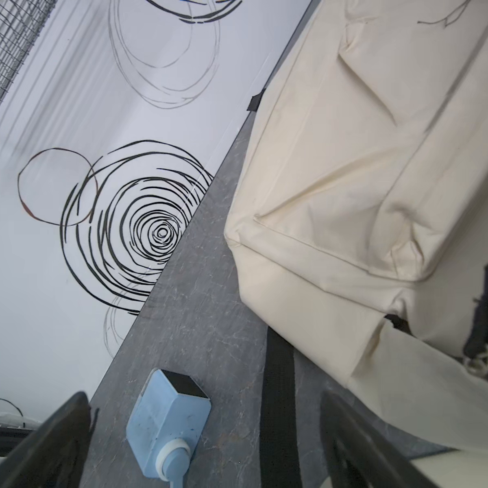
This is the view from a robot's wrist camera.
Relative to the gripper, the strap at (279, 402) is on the right.
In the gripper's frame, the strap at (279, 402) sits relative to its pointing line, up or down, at 11 centimetres down.
